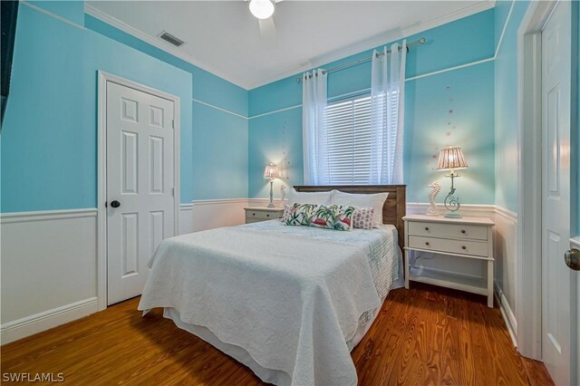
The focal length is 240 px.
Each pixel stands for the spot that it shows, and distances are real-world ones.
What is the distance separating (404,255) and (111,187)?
306 cm

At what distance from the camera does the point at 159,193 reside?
2.69 meters

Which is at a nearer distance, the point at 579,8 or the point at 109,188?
the point at 579,8

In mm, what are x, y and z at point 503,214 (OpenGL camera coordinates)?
(1827, -182, -2031)

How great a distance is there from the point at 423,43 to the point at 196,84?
3.07 meters

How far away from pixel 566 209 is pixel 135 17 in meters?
3.93

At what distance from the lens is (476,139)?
8.19 ft

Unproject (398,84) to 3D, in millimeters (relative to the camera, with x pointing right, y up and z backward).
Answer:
(1296, 1296, -2840)

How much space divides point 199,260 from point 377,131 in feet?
8.24

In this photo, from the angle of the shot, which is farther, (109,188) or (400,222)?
(400,222)

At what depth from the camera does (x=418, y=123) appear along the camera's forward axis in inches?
111

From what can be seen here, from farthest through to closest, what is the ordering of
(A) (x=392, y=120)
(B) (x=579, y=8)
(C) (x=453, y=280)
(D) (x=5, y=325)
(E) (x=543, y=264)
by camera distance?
(A) (x=392, y=120)
(C) (x=453, y=280)
(D) (x=5, y=325)
(E) (x=543, y=264)
(B) (x=579, y=8)

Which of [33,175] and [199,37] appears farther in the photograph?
[199,37]

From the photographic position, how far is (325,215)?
2488 millimetres

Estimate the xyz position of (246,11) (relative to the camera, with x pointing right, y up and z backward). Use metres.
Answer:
(-0.46, 1.93, -2.52)

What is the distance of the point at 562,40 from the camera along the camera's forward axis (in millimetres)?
1166

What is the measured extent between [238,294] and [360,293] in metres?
0.76

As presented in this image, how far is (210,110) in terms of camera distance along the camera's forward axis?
375cm

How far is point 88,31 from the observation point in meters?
2.11

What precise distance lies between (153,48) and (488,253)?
4.37 meters

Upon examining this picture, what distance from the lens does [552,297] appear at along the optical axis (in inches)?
51.2

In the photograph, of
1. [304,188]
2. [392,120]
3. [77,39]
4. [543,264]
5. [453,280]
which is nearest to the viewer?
[543,264]

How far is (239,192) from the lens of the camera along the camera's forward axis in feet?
14.2
